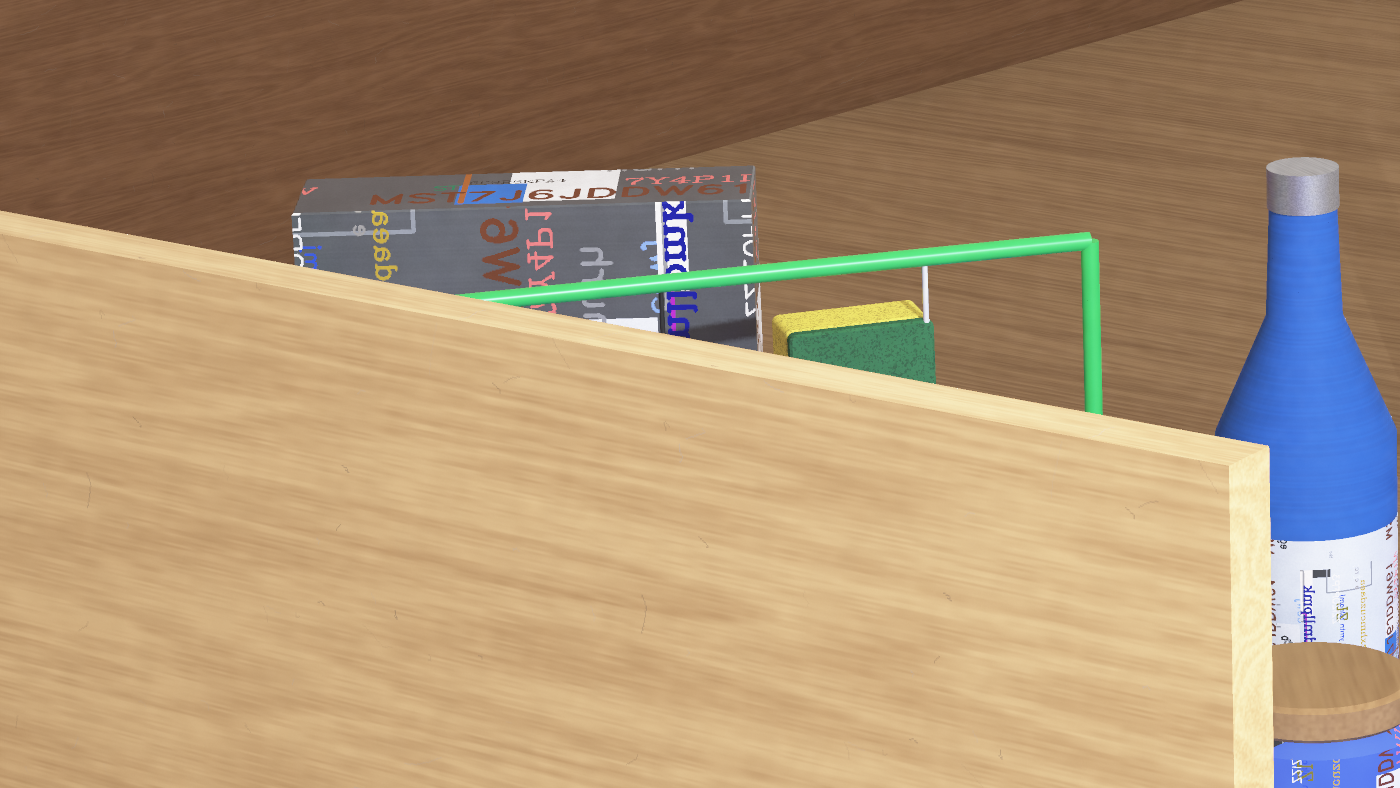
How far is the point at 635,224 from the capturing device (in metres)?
2.422

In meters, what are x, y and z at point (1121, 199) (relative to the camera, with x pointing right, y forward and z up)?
(0.464, 6.301, 0.214)

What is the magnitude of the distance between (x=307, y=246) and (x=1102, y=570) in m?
0.903

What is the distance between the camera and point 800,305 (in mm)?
5964

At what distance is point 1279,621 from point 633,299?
0.999 feet

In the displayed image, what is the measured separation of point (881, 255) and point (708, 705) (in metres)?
0.673

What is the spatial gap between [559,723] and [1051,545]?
0.203 m

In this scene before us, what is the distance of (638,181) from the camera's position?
8.045ft

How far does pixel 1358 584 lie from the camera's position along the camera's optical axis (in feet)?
7.846

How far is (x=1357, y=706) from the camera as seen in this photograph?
2290 mm

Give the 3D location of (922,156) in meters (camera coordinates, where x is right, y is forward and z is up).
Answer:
(0.253, 6.510, 0.270)

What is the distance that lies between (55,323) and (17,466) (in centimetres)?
5.6

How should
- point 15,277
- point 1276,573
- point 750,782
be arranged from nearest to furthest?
1. point 750,782
2. point 15,277
3. point 1276,573

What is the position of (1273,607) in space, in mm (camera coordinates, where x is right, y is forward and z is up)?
(240, 2394, -89)

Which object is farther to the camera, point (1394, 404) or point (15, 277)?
point (1394, 404)

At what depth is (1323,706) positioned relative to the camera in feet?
7.514

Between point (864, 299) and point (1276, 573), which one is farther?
point (864, 299)

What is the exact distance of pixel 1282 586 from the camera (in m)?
2.390

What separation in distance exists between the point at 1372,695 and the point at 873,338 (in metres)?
0.250

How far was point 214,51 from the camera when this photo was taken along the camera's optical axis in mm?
6054

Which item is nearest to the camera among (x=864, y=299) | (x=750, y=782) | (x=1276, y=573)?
(x=750, y=782)

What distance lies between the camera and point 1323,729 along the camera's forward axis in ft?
7.509

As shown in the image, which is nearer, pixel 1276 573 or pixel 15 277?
pixel 15 277
